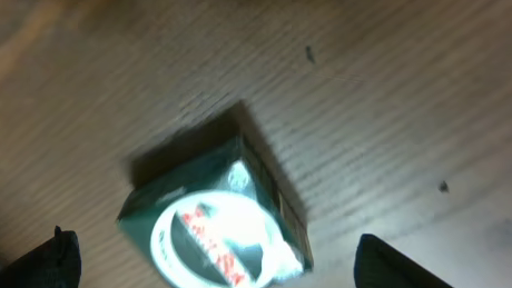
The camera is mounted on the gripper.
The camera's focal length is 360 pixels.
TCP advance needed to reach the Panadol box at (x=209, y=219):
4.5 cm
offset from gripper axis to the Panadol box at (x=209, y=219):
left 0.3 cm; down 2.2 cm
